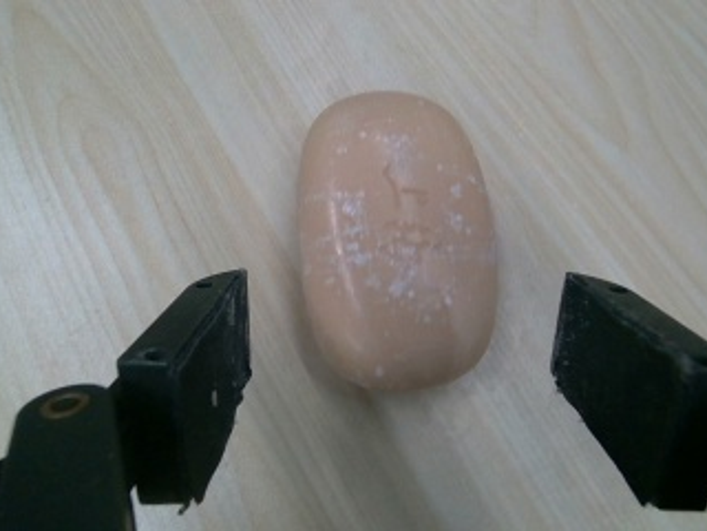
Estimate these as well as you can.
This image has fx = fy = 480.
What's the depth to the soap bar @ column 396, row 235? 5.2 inches
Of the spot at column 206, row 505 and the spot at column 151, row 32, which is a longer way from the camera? The spot at column 151, row 32
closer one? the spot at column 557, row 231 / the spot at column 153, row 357 The spot at column 153, row 357
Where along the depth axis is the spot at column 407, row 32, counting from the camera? 7.1 inches
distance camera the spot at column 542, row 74 7.2 inches
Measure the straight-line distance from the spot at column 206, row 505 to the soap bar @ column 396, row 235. 3.7 inches
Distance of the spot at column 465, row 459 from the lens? 5.8 inches
